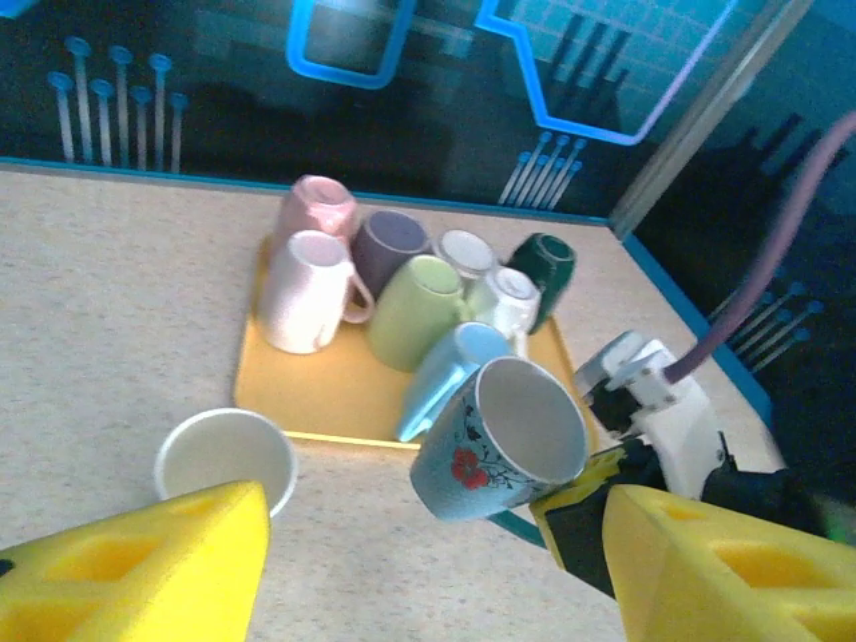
The gripper must shift which way to line up with the light blue mug at pixel (471,344), left or right?
=> Right.
Operator check: the yellow tray at pixel (337,393) left or right of TCP?
=> Left.
from the fingertips, is the white mug at pixel (313,277) under 20cm away
(Y/N)
=> N.
Tell me the along-axis distance from the gripper's tips to the yellow tray at pixel (337,393). Answer in centimetres.
=> 34.2cm.
